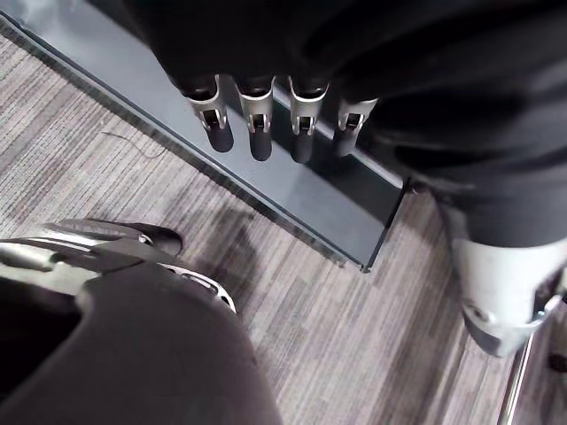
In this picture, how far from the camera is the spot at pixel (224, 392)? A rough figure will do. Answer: ~13 centimetres
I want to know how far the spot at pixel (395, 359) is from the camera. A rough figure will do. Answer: ~72 centimetres
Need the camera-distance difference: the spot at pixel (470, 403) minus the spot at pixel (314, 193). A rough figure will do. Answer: ~28 centimetres
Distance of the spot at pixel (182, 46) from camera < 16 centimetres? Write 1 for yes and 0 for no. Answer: 1
